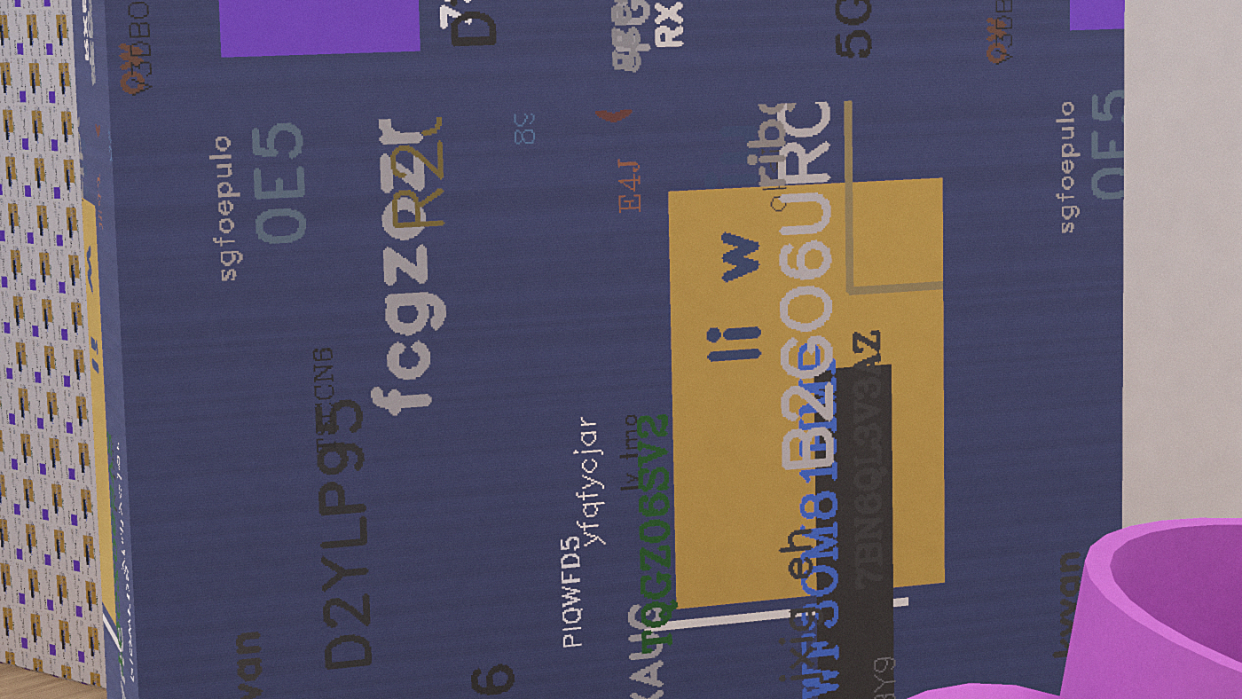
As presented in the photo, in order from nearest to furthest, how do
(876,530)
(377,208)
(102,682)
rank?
1. (377,208)
2. (876,530)
3. (102,682)

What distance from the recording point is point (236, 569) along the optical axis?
52.9 cm

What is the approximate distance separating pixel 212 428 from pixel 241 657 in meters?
0.047

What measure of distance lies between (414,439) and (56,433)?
3.002m

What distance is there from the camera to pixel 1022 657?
0.586 metres

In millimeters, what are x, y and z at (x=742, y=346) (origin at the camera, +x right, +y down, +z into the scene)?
(25, -1, 556)

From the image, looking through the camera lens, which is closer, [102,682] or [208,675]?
[208,675]

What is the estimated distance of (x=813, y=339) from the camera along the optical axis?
56.1 centimetres

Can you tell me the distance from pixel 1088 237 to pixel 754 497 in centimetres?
9.3

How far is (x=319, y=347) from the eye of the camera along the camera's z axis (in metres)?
0.528

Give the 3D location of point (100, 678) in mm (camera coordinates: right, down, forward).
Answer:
(-676, 427, 3459)

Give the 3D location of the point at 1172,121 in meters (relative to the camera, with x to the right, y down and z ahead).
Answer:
(0.759, -0.315, 3.669)

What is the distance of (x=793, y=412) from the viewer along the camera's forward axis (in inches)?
22.11

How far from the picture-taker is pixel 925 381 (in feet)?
1.871

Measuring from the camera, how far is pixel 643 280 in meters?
0.548

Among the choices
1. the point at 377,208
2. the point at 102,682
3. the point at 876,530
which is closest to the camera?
the point at 377,208

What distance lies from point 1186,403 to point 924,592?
10.548ft

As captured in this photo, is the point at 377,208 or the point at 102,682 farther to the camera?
the point at 102,682

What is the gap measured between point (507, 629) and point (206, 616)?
0.062m

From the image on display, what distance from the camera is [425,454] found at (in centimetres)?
53.8

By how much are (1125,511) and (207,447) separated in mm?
3371

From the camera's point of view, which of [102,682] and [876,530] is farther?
[102,682]

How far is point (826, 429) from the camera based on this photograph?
1.852ft
